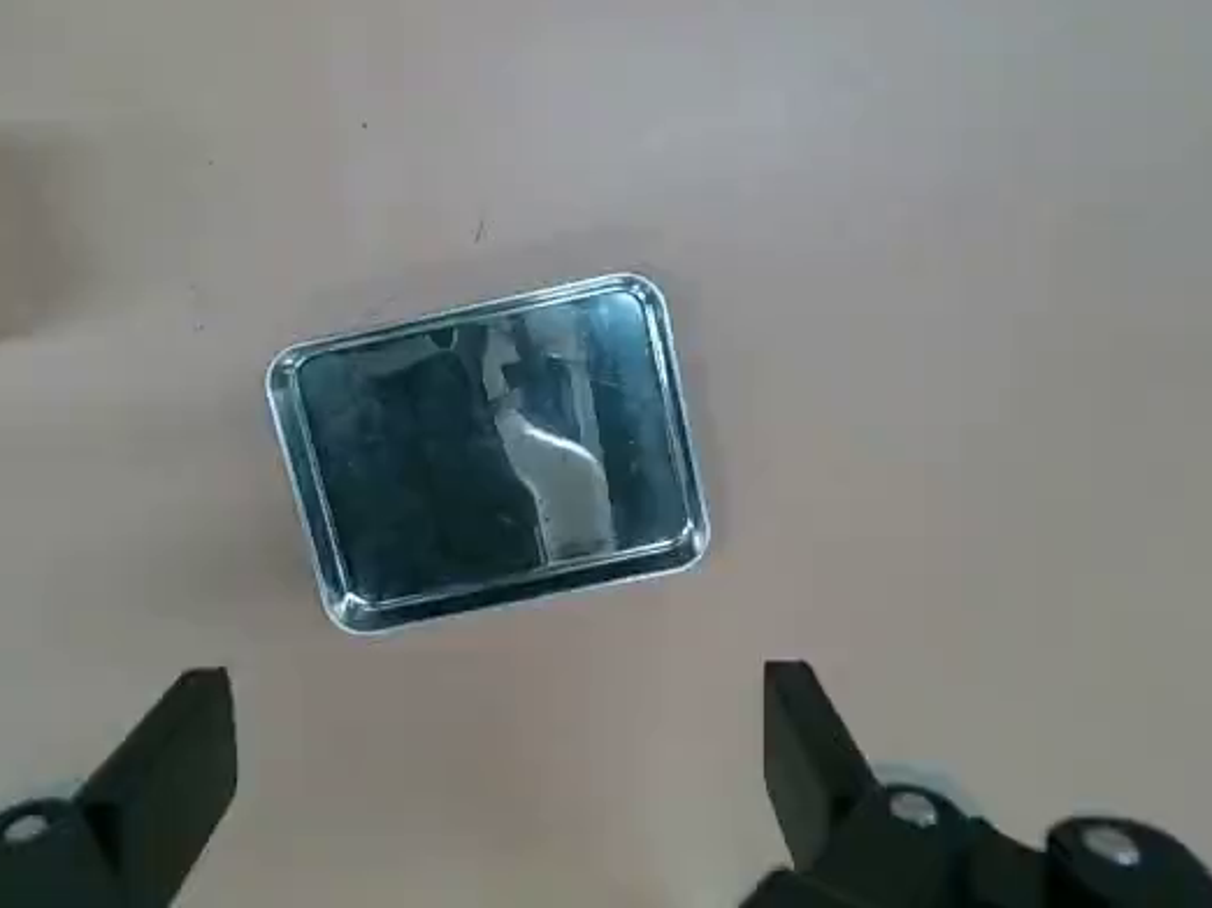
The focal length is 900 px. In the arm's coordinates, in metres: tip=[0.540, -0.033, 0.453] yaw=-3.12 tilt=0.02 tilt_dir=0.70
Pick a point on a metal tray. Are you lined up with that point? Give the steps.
Metal tray: at (488, 454)
Going straight down, the gripper lands at: (553, 353)
Offset right in the image: about -0.043 m
Offset up in the image: about -0.067 m
Image right, in the arm's axes = (cos(yaw), sin(yaw)) = (cos(-3.12), sin(-3.12)) = (-1.000, -0.022)
Image up, in the arm's axes = (-sin(yaw), cos(yaw)) = (0.022, -1.000)
Move = offset right * image right + offset up * image up = -0.043 * (-1.000, -0.022) + (-0.067) * (0.022, -1.000) = (0.042, 0.068) m
Goal = tip + move = (0.540, -0.033) + (0.042, 0.068) = (0.582, 0.035) m
Length of the move = sqrt(0.042^2 + 0.068^2) = 0.080 m
Lined up (within 0.02 m)? 0.080 >= 0.02, so no
